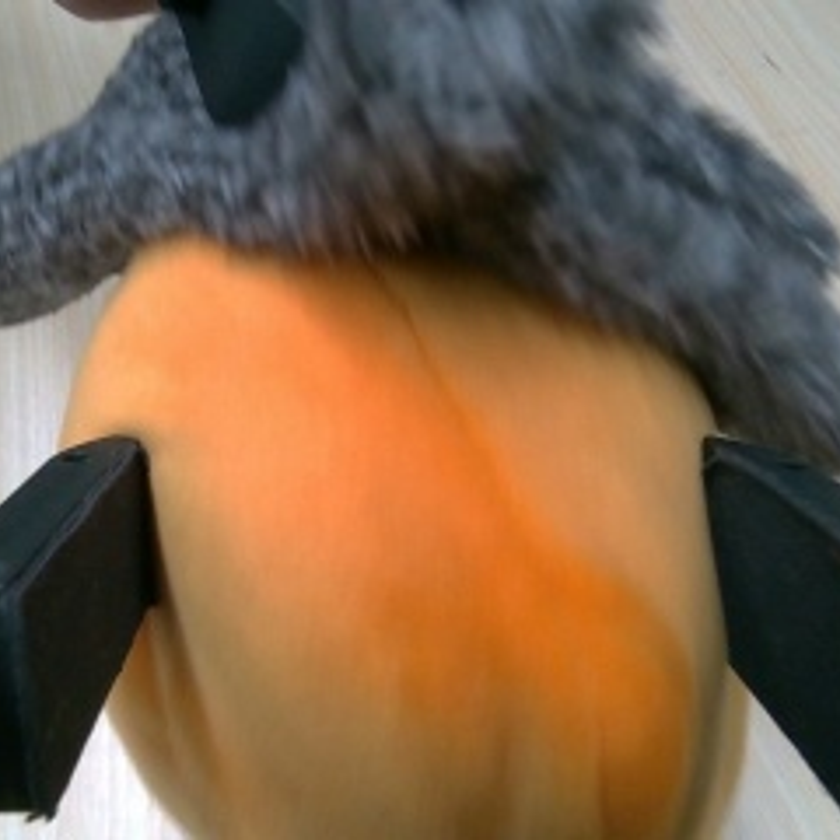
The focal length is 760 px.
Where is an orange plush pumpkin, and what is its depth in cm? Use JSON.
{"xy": [428, 659], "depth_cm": 7.6}
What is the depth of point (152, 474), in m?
0.087
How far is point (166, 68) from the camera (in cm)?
10.1
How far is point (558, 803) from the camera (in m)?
0.075
